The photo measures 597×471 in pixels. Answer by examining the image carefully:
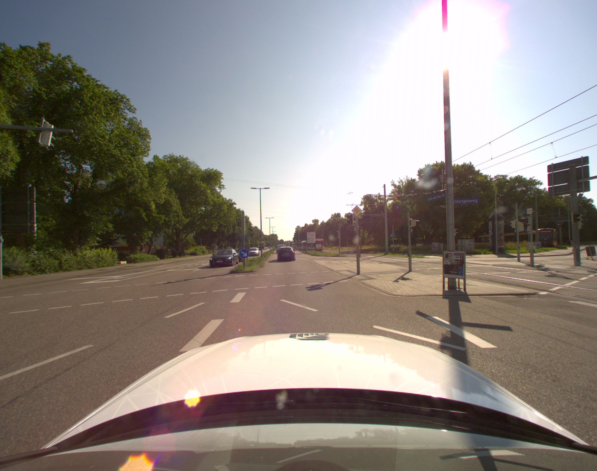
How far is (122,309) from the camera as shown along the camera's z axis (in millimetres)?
6222

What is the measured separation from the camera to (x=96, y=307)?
6548 millimetres

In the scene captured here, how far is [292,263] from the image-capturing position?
827 inches

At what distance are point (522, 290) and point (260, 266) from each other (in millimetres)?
13408

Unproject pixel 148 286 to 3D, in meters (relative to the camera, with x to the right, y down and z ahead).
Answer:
(-6.11, 2.07, 10.06)

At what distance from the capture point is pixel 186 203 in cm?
4291

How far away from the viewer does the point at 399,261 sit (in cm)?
2124

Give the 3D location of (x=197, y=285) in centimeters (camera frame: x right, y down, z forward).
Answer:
(-399, 197, 973)

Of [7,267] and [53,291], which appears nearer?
[53,291]

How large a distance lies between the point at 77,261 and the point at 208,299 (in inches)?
830

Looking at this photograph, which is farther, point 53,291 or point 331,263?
point 331,263

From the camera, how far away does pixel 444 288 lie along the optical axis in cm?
785

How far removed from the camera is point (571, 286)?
26.8ft

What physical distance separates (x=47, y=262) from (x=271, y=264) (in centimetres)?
1608

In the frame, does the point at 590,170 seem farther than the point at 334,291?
Yes

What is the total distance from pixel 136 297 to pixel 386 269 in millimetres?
12730

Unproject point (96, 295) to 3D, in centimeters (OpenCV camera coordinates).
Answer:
(-689, 206, 848)

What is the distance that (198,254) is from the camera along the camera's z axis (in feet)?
169

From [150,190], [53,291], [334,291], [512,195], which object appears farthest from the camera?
[512,195]

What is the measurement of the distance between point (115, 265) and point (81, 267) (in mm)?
4384

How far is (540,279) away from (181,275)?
57.1 ft

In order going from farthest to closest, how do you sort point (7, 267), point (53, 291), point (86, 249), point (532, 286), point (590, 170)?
point (86, 249) > point (7, 267) > point (590, 170) > point (53, 291) > point (532, 286)

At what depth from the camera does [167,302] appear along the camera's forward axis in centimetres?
678
